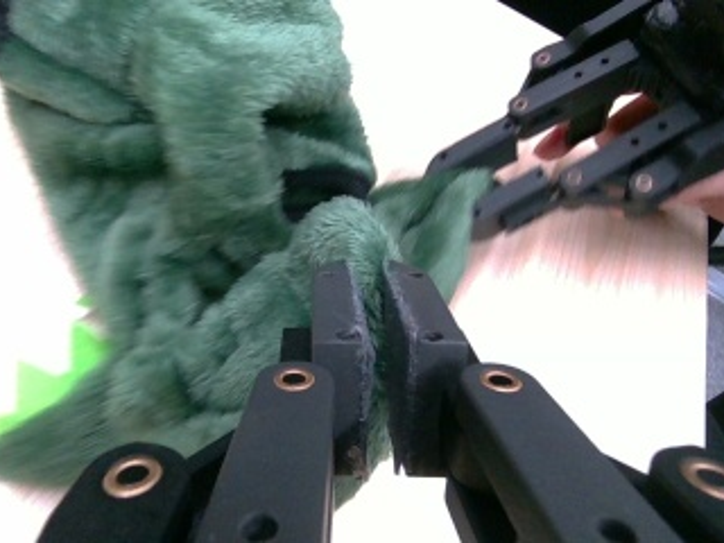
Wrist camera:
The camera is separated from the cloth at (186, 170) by 0.145 m.
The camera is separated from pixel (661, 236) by 0.289 m.
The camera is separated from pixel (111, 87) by 0.149 m.
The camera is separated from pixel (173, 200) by 0.156 m.
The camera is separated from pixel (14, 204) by 0.174 m.
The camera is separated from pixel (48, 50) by 0.139 m.
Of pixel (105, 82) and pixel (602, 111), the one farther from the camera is pixel (602, 111).
